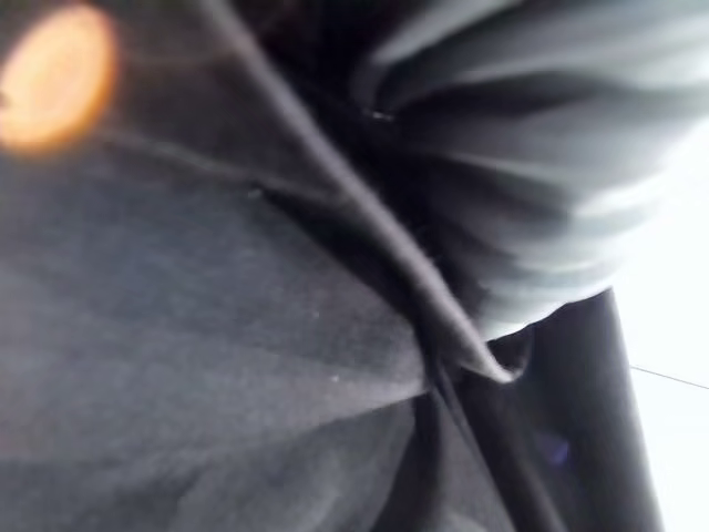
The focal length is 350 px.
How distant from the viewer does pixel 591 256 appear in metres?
0.069

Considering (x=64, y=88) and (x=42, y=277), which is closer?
(x=42, y=277)

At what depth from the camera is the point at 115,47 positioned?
7.3cm

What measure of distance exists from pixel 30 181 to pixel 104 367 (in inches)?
1.14

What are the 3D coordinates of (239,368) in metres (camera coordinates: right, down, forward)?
(-0.022, 0.014, 0.061)

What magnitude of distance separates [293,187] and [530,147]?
4.3 cm

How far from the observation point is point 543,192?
0.059 metres

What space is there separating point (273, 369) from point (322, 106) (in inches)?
1.97

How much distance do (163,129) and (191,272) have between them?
2.5 centimetres

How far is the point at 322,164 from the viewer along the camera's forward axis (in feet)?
0.222

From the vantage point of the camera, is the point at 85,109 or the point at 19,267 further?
the point at 85,109

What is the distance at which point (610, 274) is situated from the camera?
0.073m

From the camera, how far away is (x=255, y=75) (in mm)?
63

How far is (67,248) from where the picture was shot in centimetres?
5.1

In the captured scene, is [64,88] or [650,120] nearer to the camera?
[650,120]

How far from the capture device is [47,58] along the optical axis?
7.2 centimetres

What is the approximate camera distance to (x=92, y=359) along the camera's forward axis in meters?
0.068

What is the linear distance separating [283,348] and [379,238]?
30 millimetres

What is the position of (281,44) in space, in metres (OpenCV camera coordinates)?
(-0.014, -0.042, 0.059)

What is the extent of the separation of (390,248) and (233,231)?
3.2cm

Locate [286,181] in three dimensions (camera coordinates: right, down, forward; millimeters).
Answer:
(-15, -21, 68)
